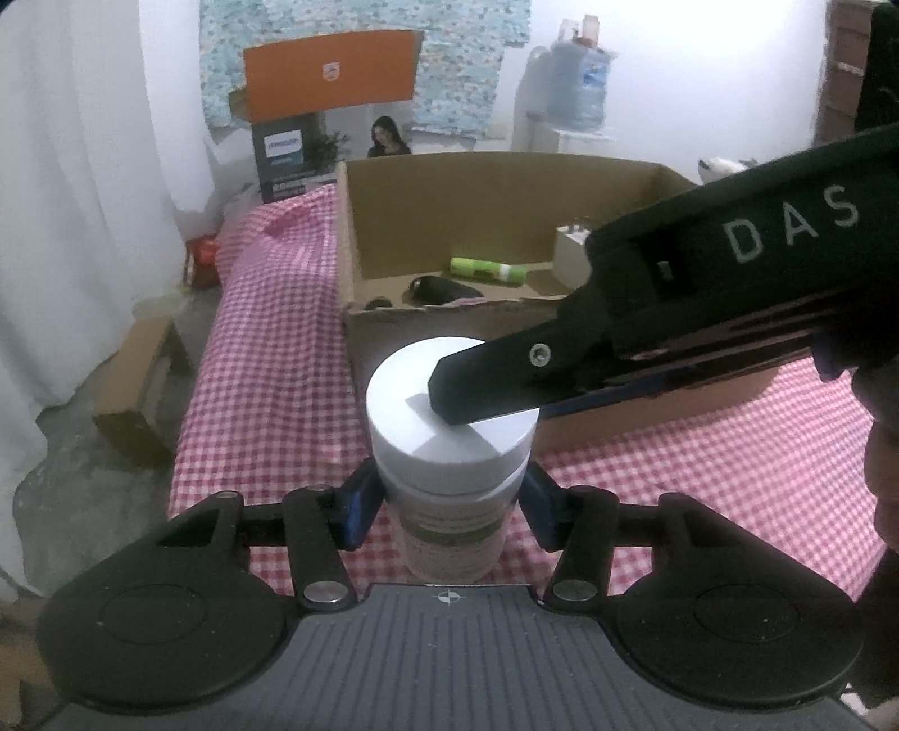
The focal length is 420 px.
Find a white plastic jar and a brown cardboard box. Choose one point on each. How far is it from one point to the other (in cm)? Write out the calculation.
White plastic jar: pixel (450, 481), depth ≈ 10.4 cm
Brown cardboard box: pixel (413, 211), depth ≈ 33.0 cm
Gap in the image plane ≈ 16.3 cm
Depth gap = 33.0 − 10.4 = 22.6 cm
Distance = √(gap in the image plane² + depth gap²) = √(16.3² + 22.6²) = 27.9 cm
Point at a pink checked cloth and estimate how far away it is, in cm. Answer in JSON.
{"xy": [273, 422], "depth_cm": 24.8}
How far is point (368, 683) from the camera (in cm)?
4.2
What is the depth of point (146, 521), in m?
0.628
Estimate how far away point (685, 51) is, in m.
1.386
